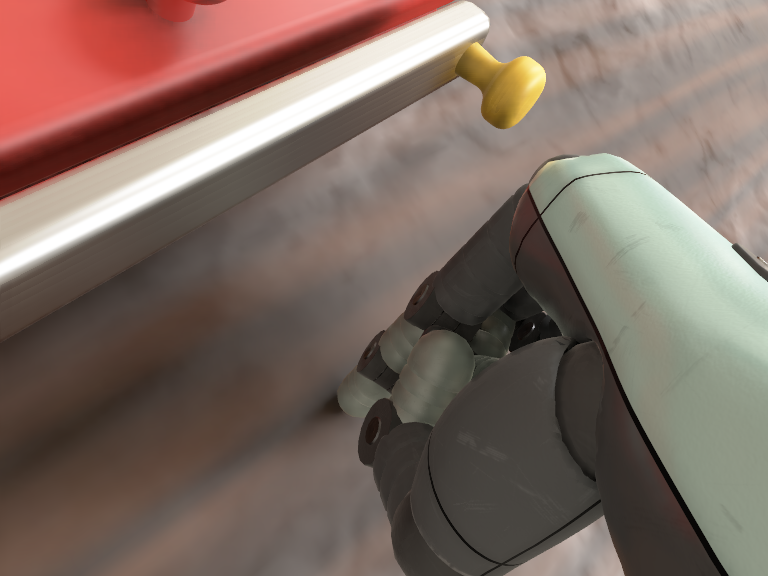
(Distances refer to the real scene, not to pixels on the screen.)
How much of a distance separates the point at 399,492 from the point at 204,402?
0.067 meters

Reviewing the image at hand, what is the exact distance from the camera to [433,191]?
0.251 metres

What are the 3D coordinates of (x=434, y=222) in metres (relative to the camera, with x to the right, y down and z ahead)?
(0.019, -0.025, 0.246)

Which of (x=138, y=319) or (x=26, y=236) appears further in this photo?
(x=138, y=319)

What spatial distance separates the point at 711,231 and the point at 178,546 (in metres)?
0.139

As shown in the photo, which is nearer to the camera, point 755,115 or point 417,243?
point 417,243

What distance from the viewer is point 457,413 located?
0.355 ft

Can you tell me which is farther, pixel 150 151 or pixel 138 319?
pixel 138 319

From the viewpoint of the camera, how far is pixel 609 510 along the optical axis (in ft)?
0.282

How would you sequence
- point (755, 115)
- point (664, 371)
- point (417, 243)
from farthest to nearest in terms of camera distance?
point (755, 115) → point (417, 243) → point (664, 371)

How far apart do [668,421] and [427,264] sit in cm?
16.2

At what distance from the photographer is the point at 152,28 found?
12.3 centimetres

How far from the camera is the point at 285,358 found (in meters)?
0.192

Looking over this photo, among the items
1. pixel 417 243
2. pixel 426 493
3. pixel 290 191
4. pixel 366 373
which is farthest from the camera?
pixel 417 243

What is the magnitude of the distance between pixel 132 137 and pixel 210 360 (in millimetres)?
73

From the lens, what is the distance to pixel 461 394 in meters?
0.111

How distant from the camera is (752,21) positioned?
52.8 centimetres

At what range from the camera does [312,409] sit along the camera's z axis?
0.192 metres

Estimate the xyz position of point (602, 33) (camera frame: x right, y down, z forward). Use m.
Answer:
(0.127, -0.148, 0.373)

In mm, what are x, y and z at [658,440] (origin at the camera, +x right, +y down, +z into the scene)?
(33, 18, 78)

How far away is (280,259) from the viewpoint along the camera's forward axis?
20.2cm
